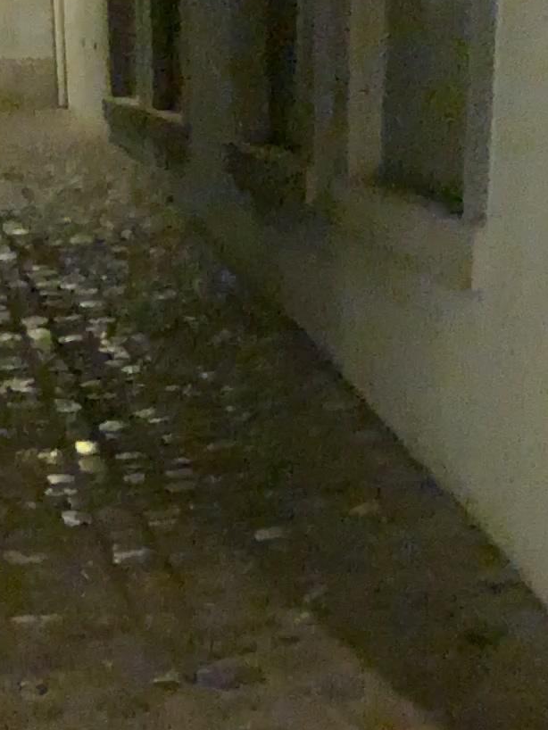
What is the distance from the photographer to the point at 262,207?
4945mm

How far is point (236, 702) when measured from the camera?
2462 millimetres

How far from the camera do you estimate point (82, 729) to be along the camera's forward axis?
2.36m

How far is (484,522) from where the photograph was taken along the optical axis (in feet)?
10.2

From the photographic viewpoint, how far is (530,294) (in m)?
2.79

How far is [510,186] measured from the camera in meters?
2.87

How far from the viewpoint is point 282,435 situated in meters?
3.72

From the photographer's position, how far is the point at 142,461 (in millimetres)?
3543

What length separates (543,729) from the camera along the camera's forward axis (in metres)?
2.37
